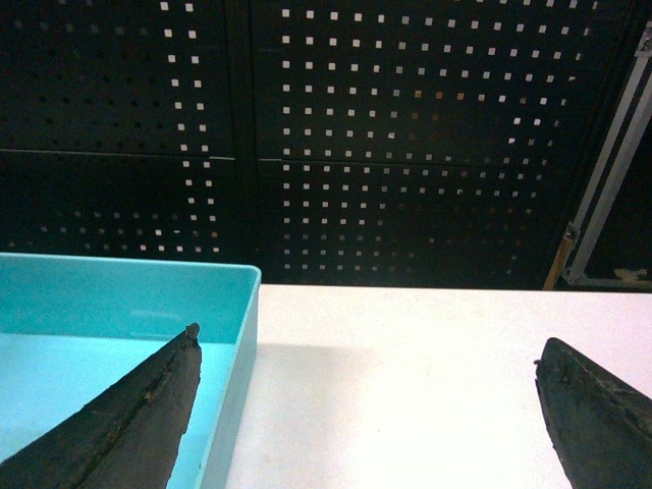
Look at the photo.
> Calculate the distance from the surface at x=131, y=34 to the surface at x=267, y=192.
A) 33 centimeters
B) 66 centimeters
A
> Can you tell how far the surface at x=128, y=470 is from the camera?
A) 12 centimeters
B) 7 centimeters
B
> For this photo, is the surface at x=179, y=317 or the surface at x=596, y=432 closer to the camera?
A) the surface at x=179, y=317
B) the surface at x=596, y=432
B
> How much farther from the viewer is the surface at x=131, y=34 than the surface at x=396, y=320?
A) 13 centimeters
B) 4 centimeters
C) 24 centimeters
D) 7 centimeters
A
